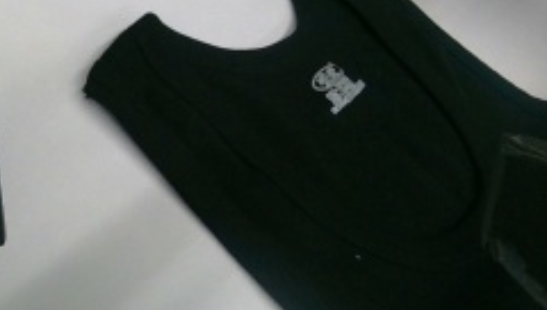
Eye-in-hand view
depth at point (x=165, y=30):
24 cm
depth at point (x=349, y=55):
28 cm
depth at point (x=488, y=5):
37 cm
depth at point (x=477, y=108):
30 cm
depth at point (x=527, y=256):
9 cm
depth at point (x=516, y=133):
30 cm
